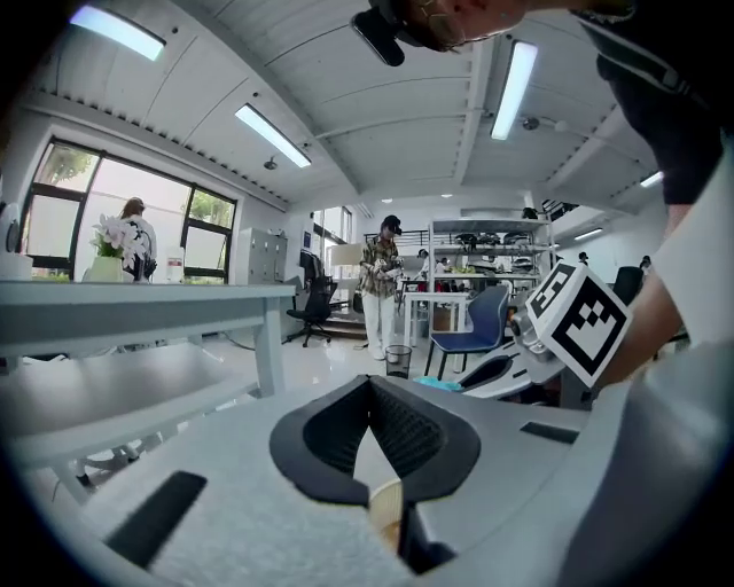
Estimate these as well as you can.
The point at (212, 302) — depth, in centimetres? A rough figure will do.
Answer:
21 centimetres
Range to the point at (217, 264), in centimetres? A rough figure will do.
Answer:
268 centimetres
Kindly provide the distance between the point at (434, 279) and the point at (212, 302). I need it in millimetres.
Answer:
2499 millimetres
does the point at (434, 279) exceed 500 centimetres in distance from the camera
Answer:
No
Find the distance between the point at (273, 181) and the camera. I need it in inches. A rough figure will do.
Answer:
113 inches
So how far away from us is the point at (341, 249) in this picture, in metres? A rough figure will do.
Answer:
4.95 metres
